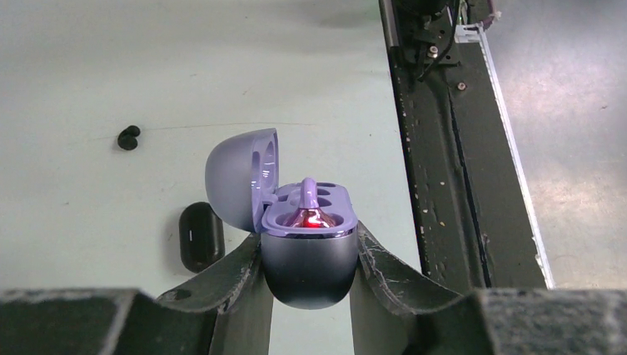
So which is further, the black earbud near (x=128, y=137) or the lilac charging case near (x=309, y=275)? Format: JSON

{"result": "black earbud"}

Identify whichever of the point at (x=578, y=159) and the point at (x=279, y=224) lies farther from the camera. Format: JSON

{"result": "point at (x=578, y=159)"}

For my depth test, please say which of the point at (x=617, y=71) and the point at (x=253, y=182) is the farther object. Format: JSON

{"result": "point at (x=617, y=71)"}

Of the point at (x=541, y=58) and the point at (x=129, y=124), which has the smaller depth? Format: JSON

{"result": "point at (x=129, y=124)"}

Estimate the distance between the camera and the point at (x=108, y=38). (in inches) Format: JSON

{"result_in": 16.8}

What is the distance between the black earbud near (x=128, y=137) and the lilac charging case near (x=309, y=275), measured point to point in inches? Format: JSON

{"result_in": 13.3}

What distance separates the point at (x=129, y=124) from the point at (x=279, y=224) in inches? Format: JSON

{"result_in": 13.8}

